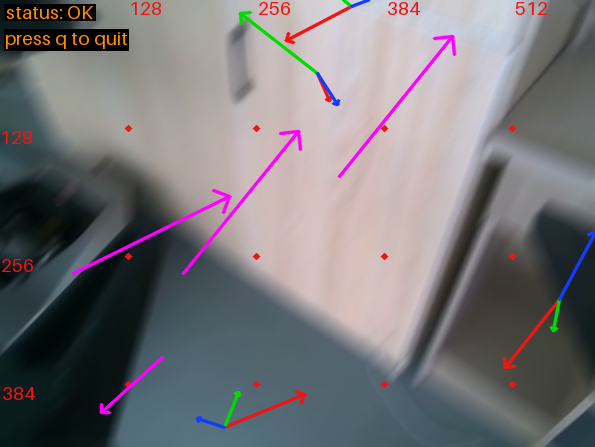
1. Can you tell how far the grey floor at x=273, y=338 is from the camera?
I'd estimate 44.1 inches.
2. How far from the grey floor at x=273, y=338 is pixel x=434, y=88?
Close to 28.5 inches.
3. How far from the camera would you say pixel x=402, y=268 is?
That's 32.2 inches.
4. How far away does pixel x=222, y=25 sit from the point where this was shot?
29.4 inches, roughly.
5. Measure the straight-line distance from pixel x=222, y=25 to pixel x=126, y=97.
Roughly 15.4 inches in a straight line.
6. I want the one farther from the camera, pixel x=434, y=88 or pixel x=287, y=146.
Pixel x=287, y=146 is deeper.
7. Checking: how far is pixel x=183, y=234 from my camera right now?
Roughly 52.4 inches.
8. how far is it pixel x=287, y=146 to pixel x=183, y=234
24.5 inches
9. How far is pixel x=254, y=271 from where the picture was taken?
Close to 45.0 inches.
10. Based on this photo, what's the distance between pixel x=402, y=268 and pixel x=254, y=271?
Just about 17.1 inches.
